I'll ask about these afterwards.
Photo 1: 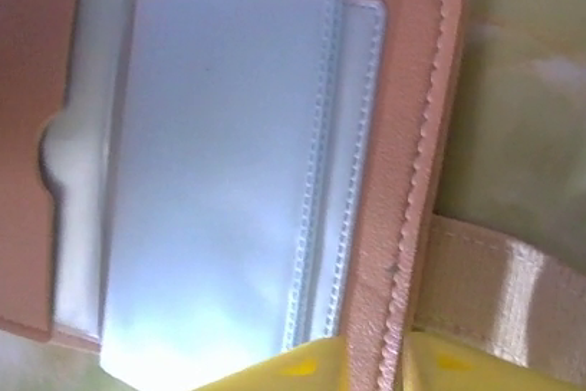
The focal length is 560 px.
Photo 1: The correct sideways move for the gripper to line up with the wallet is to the left.
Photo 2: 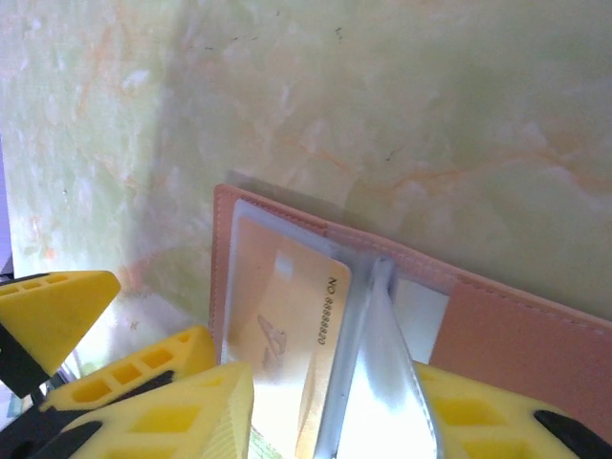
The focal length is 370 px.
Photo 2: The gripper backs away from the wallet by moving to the left.
